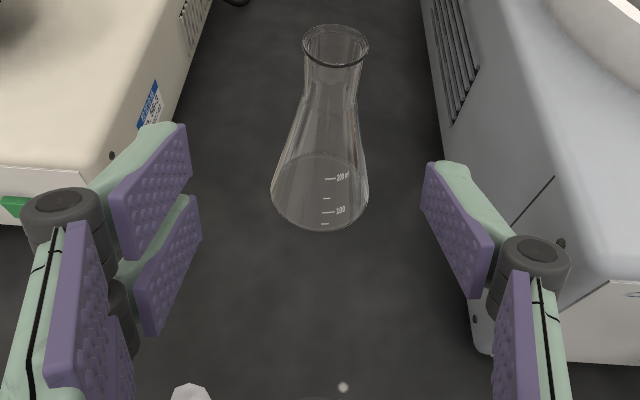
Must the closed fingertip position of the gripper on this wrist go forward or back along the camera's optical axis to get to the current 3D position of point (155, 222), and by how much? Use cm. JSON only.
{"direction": "back", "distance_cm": 2.4}

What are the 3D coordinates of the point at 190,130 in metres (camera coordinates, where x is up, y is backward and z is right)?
(0.064, -0.386, -0.120)

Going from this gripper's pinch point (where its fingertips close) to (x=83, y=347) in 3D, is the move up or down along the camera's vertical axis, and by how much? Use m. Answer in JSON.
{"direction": "down", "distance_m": 0.020}

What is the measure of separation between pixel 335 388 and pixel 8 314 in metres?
0.226

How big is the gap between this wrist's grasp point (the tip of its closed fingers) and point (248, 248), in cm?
20.0

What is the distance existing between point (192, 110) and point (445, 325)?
0.293 meters

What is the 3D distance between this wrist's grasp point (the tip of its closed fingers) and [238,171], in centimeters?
24.2

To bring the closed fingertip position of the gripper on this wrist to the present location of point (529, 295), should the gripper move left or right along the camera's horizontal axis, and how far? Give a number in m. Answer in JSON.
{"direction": "right", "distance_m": 0.046}

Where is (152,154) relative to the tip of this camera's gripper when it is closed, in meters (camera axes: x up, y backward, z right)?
(0.014, 0.022, -0.041)

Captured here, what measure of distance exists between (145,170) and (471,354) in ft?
0.861

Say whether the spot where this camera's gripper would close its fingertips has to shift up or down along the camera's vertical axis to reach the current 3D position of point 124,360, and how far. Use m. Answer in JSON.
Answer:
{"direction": "down", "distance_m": 0.034}

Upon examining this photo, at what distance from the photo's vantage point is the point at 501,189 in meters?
0.250

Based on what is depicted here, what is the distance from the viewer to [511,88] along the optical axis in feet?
0.811

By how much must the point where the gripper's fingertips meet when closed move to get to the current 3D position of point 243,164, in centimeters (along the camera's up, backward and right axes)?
(3.3, -23.5, -6.4)

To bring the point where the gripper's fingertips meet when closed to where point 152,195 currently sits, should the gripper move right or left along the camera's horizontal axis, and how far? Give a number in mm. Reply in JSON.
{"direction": "left", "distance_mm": 40}

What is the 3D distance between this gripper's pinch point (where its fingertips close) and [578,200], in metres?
0.126

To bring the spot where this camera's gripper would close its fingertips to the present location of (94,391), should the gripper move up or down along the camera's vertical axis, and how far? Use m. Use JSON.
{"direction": "down", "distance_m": 0.027}

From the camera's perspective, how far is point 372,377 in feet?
0.905

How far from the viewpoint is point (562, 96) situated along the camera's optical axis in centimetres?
21.6

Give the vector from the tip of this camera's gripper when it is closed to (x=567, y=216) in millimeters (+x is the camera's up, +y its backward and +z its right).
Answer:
(-6, -52, 113)
